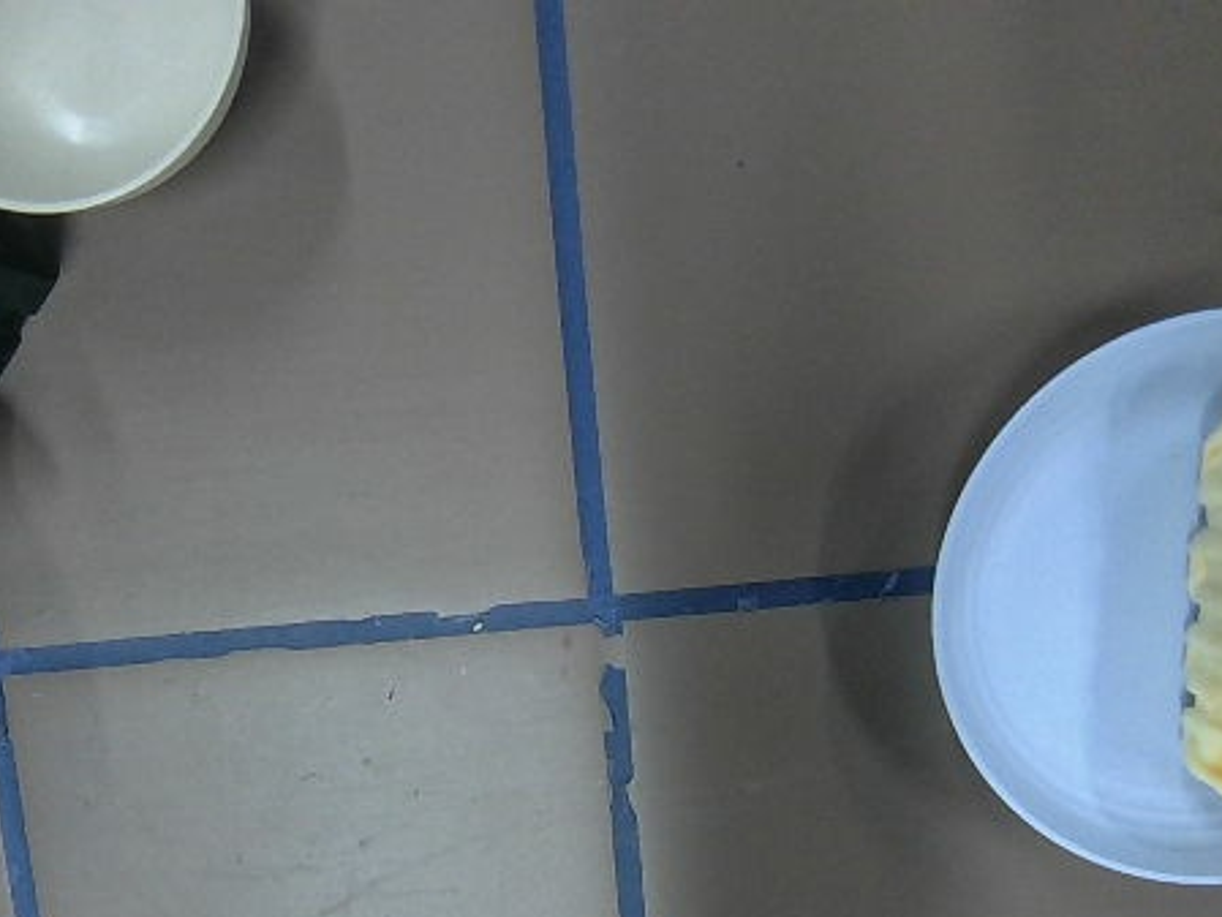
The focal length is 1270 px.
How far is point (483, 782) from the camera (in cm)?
49.9
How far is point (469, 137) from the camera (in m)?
0.452
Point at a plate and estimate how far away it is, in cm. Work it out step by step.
Pixel: (1076, 515)
Edges: (1158, 322), (1158, 877)
Size in the image = 877 - 322 = 555 px
Real size ~ 20.0 cm
Depth = focal length * real size / size in the image = 1270 * 20.0 / 555 = 45.8 cm
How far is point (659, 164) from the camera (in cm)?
45.1
